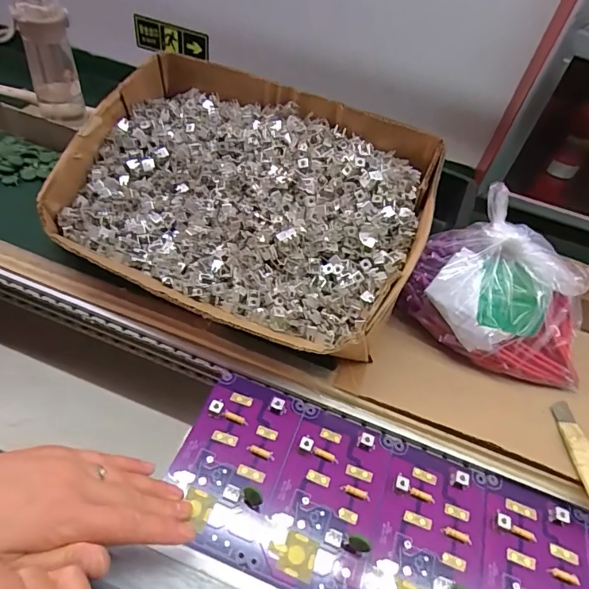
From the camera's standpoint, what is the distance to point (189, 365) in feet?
1.477

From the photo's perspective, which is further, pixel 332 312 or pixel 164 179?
pixel 164 179

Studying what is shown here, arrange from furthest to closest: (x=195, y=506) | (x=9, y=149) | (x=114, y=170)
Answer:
(x=9, y=149), (x=114, y=170), (x=195, y=506)

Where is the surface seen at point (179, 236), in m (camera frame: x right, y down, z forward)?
(-0.121, -0.060, 0.473)

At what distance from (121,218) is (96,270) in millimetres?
65

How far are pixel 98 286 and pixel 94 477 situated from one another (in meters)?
0.215

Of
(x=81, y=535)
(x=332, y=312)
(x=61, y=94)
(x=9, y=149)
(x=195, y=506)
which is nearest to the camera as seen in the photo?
(x=81, y=535)

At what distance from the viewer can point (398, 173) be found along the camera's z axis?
47.9 centimetres

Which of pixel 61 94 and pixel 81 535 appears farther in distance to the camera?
pixel 61 94

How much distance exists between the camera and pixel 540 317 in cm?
41.8

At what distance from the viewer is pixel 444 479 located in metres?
0.383

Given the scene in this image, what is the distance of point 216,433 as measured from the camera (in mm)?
383

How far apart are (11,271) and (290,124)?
340 millimetres

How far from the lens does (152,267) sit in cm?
45.2

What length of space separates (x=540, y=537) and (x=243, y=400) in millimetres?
267

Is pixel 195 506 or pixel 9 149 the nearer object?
pixel 195 506

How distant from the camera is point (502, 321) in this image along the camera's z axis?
41.3cm

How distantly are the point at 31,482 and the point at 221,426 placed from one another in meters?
0.150

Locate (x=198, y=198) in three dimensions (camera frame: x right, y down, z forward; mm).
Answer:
(-105, -105, 492)

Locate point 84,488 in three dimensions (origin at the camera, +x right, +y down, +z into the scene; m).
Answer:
(-0.134, 0.124, 0.287)

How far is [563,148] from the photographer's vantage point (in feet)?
5.731

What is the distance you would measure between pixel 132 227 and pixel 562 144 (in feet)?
5.956

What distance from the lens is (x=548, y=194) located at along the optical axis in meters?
1.915
